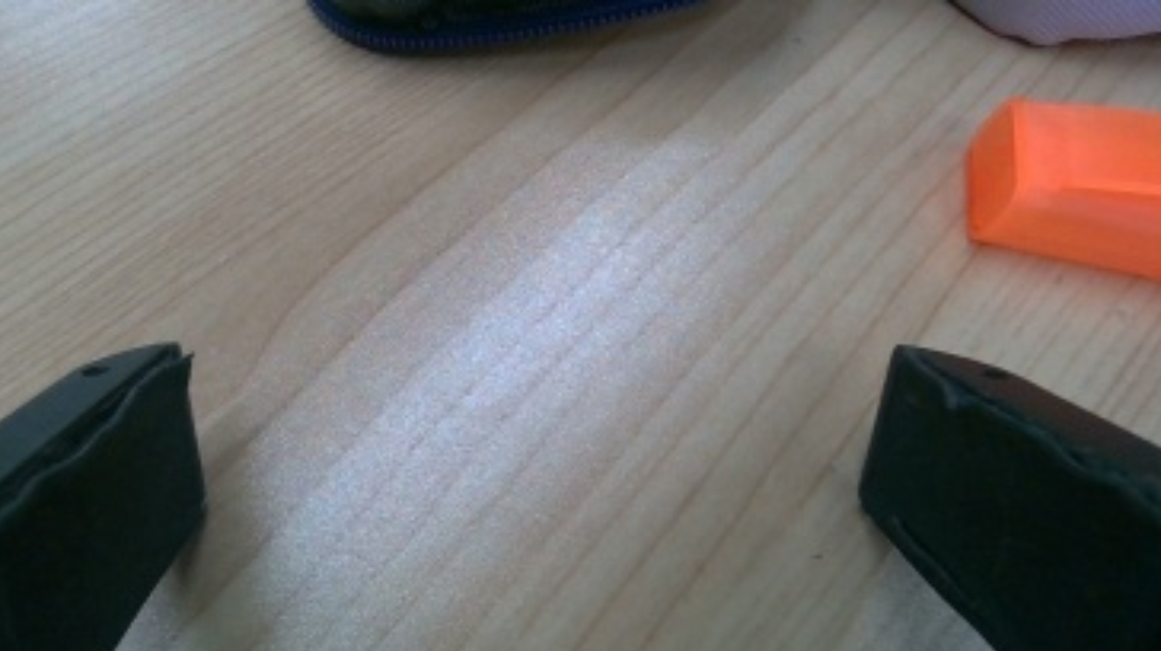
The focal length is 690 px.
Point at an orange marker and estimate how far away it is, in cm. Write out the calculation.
Pixel: (1079, 183)
Endpoints: (1060, 260), (1074, 104)
Size in pixels = sqrt((1074 - 1060)^2 + (260 - 104)^2) = 157 px
Physical size: about 2.4 cm
Depth = focal length * physical size / size in pixels = 690 * 2.4 / 157 = 10.5 cm
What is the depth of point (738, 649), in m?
0.09
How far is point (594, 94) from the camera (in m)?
0.13
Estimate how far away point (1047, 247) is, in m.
0.11
